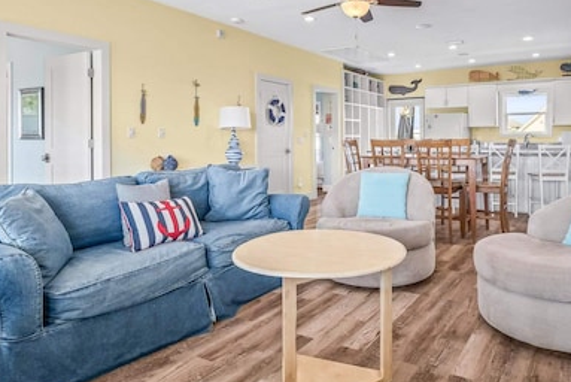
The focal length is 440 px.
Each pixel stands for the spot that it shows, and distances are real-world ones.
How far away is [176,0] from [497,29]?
13.8 ft

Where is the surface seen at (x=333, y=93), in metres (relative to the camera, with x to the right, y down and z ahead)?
(0.93, -1.87, 8.25)

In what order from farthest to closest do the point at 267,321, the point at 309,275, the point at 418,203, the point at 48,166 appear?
the point at 48,166 > the point at 418,203 > the point at 267,321 > the point at 309,275

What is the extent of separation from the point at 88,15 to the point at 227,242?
2952 mm

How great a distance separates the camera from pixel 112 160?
479 cm

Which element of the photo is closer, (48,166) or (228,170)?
(228,170)

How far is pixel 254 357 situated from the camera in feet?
7.71

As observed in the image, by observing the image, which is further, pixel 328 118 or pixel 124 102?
pixel 328 118

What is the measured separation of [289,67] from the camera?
704 cm

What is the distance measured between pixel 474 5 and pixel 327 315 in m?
3.89

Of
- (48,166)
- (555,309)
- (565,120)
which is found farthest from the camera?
(565,120)

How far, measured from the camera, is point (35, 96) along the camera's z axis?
17.7ft

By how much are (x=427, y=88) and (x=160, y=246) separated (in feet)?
25.9

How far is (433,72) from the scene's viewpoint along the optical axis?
925 centimetres

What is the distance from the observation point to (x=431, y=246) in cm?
332

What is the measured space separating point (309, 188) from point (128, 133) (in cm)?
356

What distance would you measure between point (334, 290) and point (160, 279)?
4.32 feet

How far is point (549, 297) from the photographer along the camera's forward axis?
82.7 inches

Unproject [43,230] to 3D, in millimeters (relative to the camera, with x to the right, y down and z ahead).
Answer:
(-1101, 169, 2263)

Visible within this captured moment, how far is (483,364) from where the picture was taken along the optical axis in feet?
6.97

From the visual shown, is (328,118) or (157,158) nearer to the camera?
(157,158)

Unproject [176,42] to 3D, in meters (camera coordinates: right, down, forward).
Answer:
(-1.25, -1.76, 5.27)

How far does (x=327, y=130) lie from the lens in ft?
27.9
